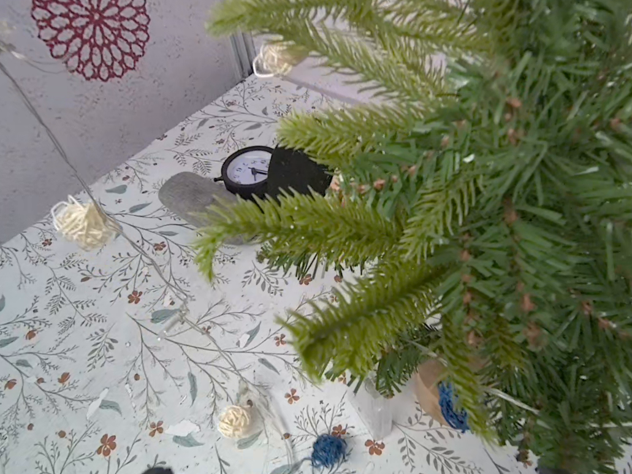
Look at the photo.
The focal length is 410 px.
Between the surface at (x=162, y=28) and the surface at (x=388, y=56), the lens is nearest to the surface at (x=388, y=56).
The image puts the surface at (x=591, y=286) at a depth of 0.18 m.
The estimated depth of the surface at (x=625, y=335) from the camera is 0.18 m.
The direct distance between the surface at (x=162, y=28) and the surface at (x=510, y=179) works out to 0.77 m.
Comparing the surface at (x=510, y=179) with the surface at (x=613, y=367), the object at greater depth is the surface at (x=613, y=367).
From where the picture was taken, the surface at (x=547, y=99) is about 0.16 m away.
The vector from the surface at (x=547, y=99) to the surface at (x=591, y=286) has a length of 0.09 m.
